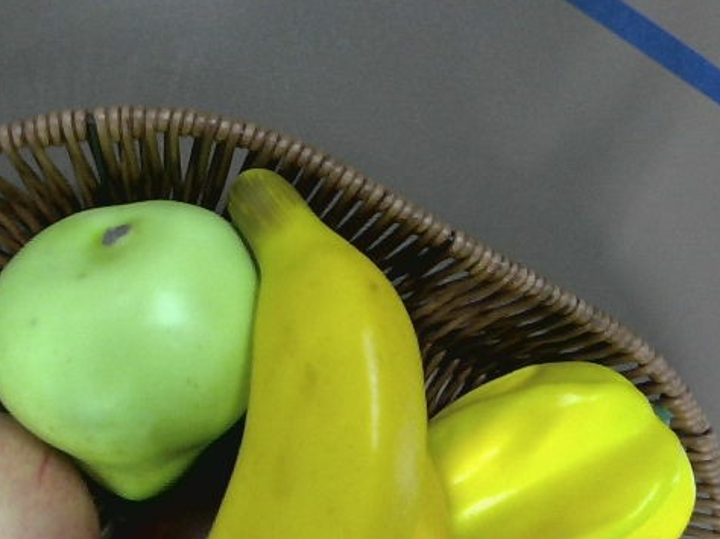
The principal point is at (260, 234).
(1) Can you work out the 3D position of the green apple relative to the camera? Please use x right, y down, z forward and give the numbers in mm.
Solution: (-33, 21, 159)
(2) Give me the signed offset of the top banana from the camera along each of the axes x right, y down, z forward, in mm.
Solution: (12, 50, 130)
